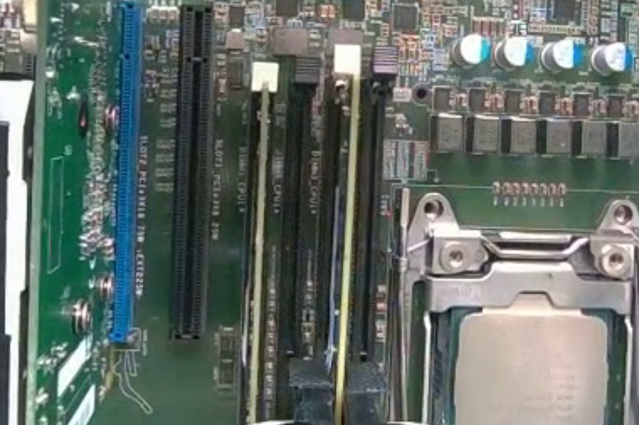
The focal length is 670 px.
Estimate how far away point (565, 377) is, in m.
0.186
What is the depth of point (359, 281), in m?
0.184
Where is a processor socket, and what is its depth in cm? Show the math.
Location: (533, 368)
Opposite edges: (454, 371), (607, 373)
Size in pixels = sqrt((607 - 454)**2 + (373 - 371)**2) = 153 px
Actual size ~ 4.4 cm
Depth = focal length * actual size / size in pixels = 670 * 4.4 / 153 = 19.3 cm
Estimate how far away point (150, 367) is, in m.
0.186
